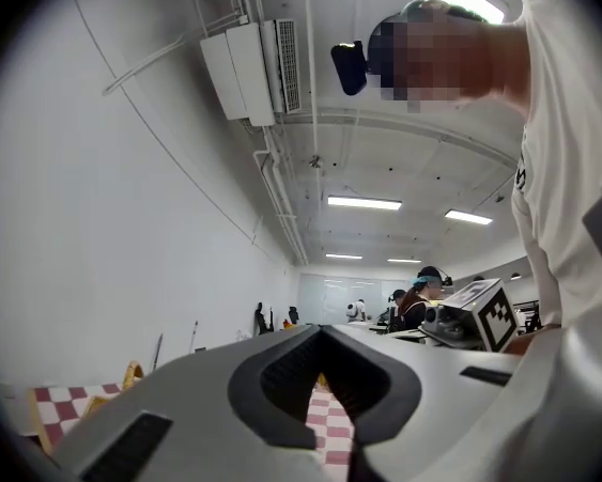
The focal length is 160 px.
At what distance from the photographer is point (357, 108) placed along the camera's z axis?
4.688 feet

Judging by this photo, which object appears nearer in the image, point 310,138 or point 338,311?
point 310,138

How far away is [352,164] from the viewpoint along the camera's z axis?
241.8 cm

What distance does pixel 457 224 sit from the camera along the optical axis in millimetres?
3135

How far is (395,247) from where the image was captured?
4.68 meters

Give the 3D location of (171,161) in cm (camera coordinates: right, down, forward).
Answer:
(-100.8, -62.2, 102.8)

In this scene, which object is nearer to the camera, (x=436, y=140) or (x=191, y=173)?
(x=191, y=173)

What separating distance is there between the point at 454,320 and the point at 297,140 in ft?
8.54

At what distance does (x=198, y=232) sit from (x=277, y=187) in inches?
46.70

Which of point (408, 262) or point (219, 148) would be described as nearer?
point (219, 148)

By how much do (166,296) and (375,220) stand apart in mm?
4068

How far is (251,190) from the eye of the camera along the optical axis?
7.600 feet

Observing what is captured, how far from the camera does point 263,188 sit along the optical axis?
104.88 inches

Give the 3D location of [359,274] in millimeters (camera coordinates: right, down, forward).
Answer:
(1711, 964, 4497)

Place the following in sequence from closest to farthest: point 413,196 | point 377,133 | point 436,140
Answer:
point 436,140 → point 377,133 → point 413,196

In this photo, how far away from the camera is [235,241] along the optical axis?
2066mm

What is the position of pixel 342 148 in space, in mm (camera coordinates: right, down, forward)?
(596, -1378, 2180)

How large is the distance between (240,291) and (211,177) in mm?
1514

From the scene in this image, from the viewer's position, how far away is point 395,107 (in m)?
1.30

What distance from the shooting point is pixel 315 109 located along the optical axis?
50.49 inches

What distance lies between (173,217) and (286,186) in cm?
167.8

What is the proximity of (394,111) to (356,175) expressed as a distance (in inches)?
51.54

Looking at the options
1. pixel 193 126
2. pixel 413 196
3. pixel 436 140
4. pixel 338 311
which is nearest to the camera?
pixel 193 126
